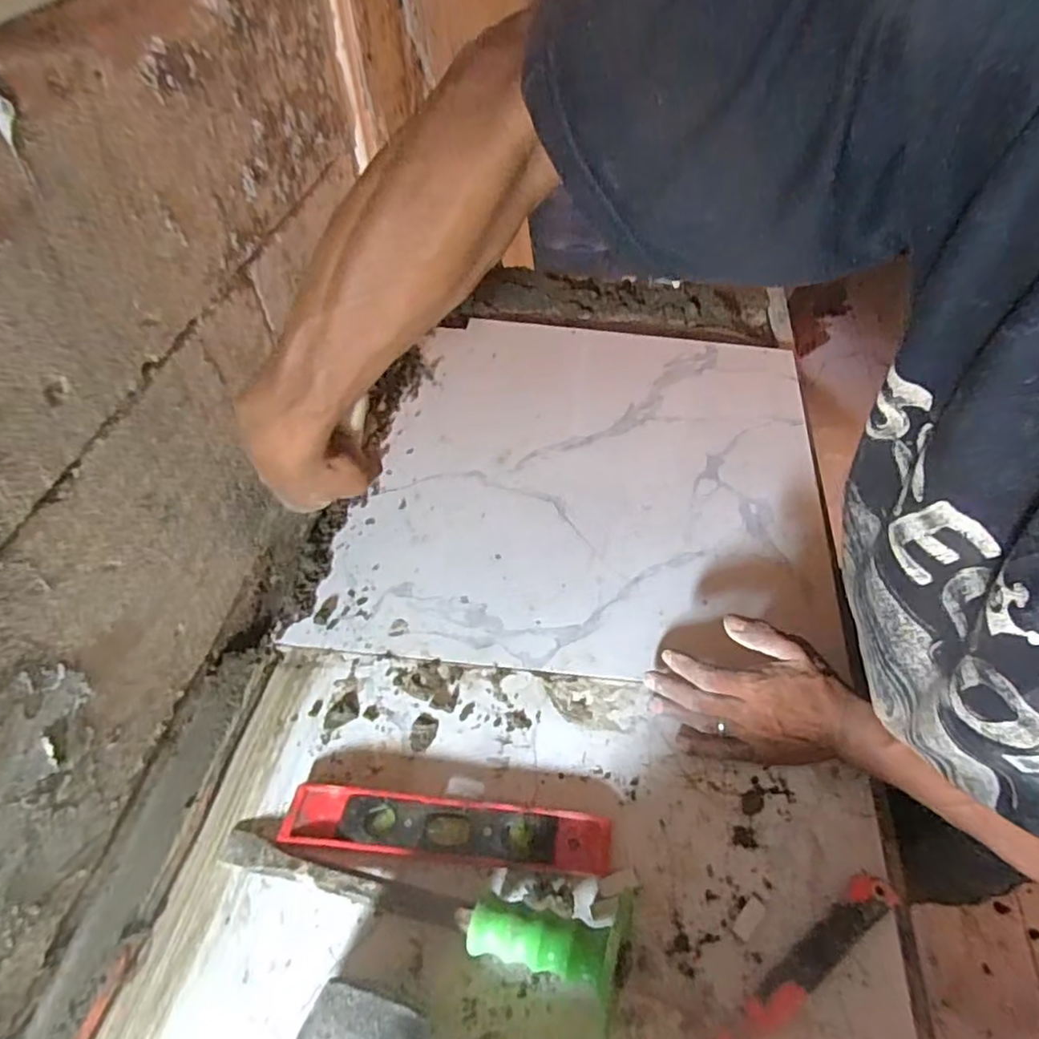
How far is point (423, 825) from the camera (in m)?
0.45
